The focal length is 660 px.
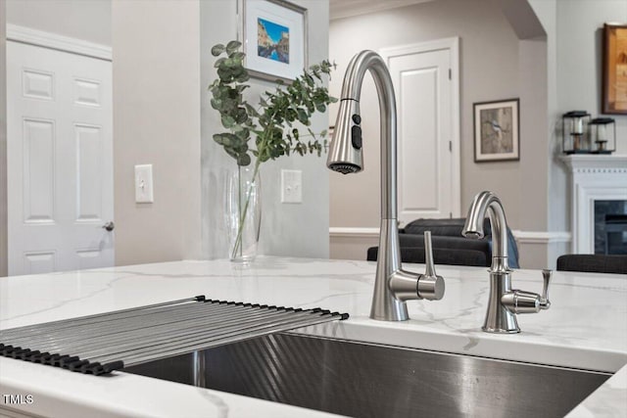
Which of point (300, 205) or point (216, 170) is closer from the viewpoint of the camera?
point (216, 170)

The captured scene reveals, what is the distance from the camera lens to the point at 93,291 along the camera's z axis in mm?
1299

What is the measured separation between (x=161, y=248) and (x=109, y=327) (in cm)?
110

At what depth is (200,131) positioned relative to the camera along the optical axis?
190 centimetres

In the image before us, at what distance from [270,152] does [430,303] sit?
916 millimetres

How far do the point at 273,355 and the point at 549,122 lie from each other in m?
4.52

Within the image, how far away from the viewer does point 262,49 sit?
212cm

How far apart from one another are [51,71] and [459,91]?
3.33 m

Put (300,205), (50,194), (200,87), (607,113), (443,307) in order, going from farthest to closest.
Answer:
(607,113)
(50,194)
(300,205)
(200,87)
(443,307)

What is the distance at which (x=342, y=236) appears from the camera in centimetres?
628

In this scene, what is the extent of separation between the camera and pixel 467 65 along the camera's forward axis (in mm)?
5676

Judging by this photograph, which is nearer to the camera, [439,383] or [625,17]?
[439,383]

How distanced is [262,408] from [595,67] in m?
5.38

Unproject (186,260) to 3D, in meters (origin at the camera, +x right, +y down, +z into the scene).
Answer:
(-0.37, 0.15, 1.91)

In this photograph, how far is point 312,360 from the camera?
99cm

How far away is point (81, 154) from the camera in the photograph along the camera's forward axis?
4277 millimetres

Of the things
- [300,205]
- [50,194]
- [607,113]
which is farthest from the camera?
[607,113]

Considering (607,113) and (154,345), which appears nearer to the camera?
(154,345)

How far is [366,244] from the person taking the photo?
6148mm

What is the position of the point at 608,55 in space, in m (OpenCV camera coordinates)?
(2.33, -1.21, 5.20)

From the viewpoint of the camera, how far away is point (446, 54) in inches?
227

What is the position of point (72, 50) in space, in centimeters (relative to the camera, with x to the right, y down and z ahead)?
(-153, -101, 419)

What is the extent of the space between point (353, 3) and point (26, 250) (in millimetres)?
3716
